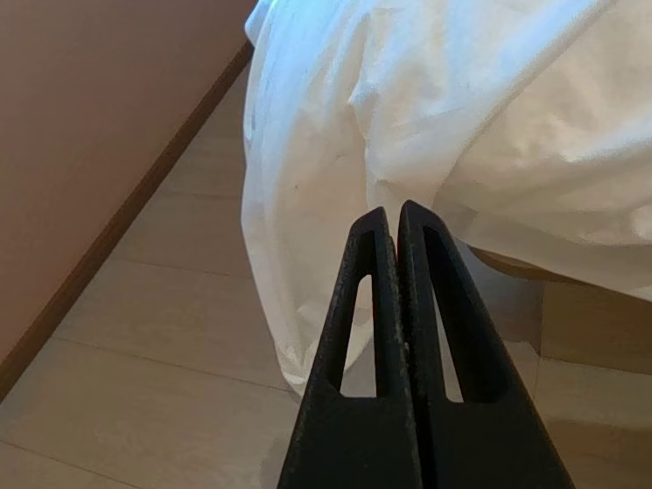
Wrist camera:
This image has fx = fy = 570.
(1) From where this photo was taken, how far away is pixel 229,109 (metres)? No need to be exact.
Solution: 1.42 m.
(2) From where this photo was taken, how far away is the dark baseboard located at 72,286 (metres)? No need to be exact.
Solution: 1.11 m.
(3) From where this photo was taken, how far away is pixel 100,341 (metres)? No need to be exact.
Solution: 1.03 m.
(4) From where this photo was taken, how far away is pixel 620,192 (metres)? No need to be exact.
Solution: 0.35 m.
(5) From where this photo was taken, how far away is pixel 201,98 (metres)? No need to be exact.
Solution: 1.43 m.
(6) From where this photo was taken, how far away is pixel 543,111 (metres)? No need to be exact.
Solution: 0.35 m.
